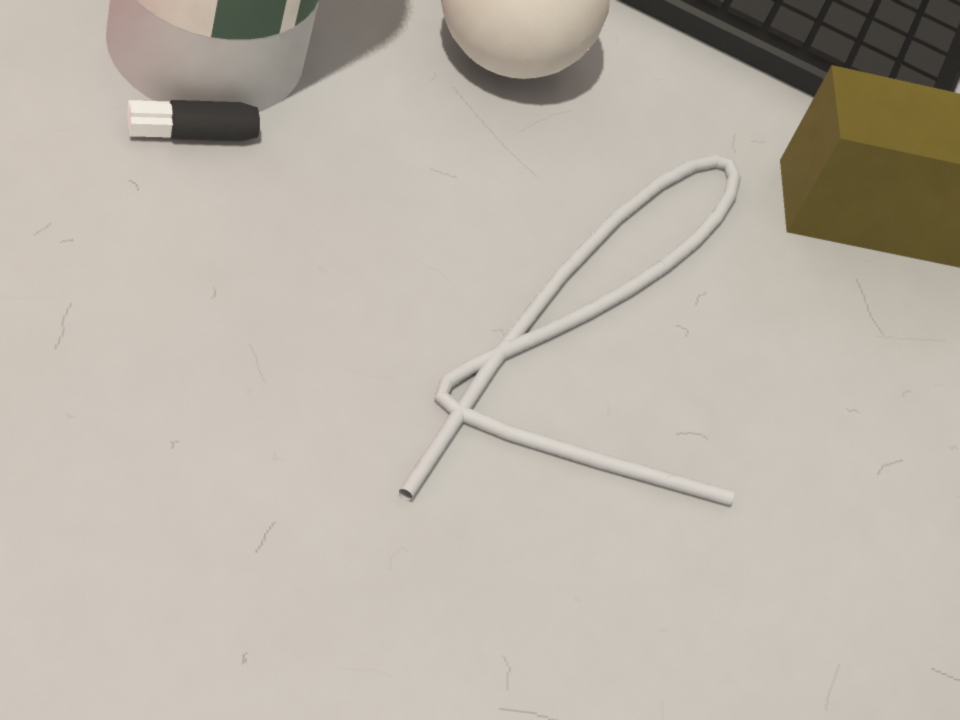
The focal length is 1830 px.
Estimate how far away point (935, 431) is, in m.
0.68
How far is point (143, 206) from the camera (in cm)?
64.7
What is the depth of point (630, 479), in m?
0.63
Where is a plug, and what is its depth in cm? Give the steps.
Position in the image: (193, 120)
Endpoints: (128, 118), (259, 122)
Apparent size = sqrt((259 - 128)^2 + (122 - 118)^2) = 131 px
Actual size ≈ 4.7 cm
Depth = focal length * actual size / apparent size = 1830 * 4.7 / 131 = 65.7 cm
